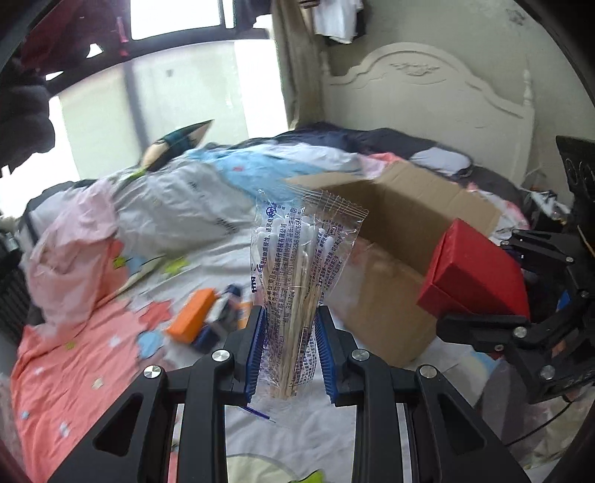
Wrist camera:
Prompt: What is the distance between the camera and the surface at (247,256)? Tell me briefly.
Response: I'd say 48.7 centimeters.

Prompt: What is the distance between the camera and the surface at (251,179)? Tell me briefly.
Response: I'd say 65.8 centimeters.

Prompt: What is the distance between the camera and the cotton swab packet @ (298,268)? Tell me briefly.
Response: I'd say 11.0 centimeters.

Prompt: What is the distance between the camera and the surface at (362,80)? Tell me briefly.
Response: I'd say 112.3 centimeters.

Prompt: What is the distance between the camera and the surface at (191,217)? Tell me briefly.
Response: I'd say 51.2 centimeters.

Prompt: What is the distance between the camera and the surface at (188,84)? Tell me briefly.
Response: I'd say 97.7 centimeters.

Prompt: how far away is the surface at (161,340) from the camera in this shot
Tell me briefly.
Response: 34.0 centimeters, roughly.

Prompt: Need depth of the surface at (275,276) from the camera. Tell me briefly.
Response: Looks like 11.1 centimeters.

